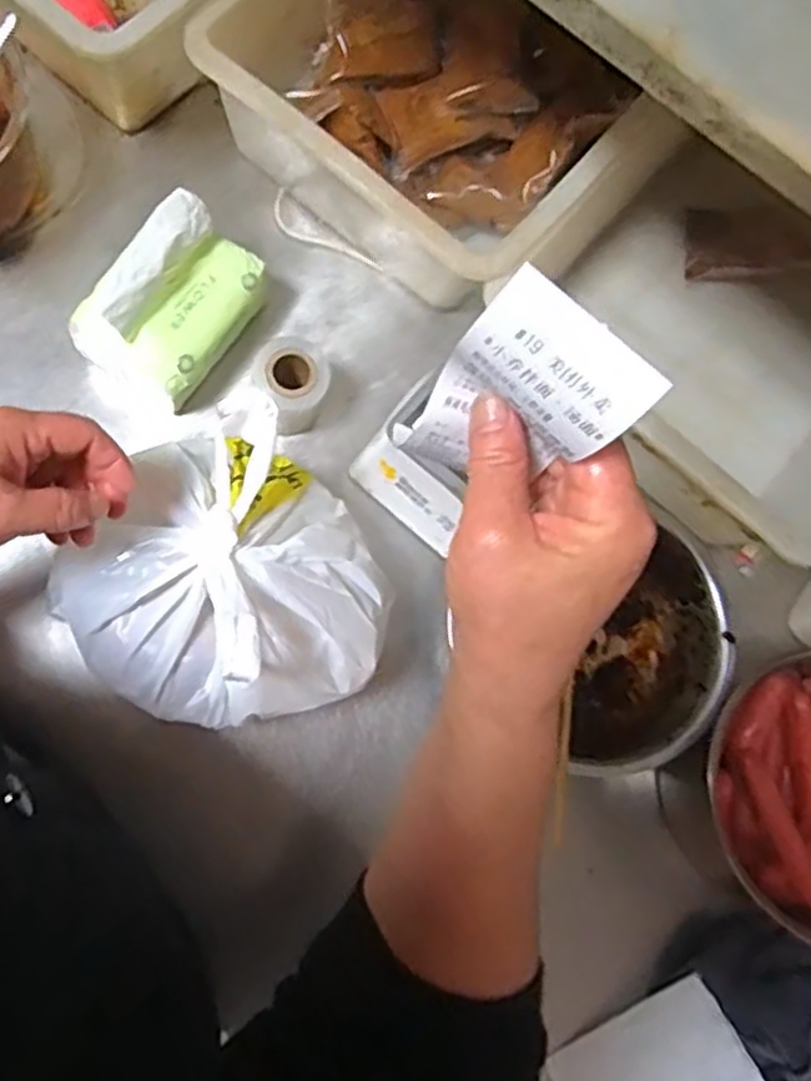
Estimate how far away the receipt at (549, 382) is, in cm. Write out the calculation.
Endpoints: (567, 293), (427, 465)
True span ≈ 7.7 cm
Span in pixels = sqrt((567 - 427)^2 + (465 - 293)^2) = 222 px
Focal length ≈ 820 px
Distance = focal length * true span / span in pixels = 820 * 7.7 / 222 = 28.4 cm
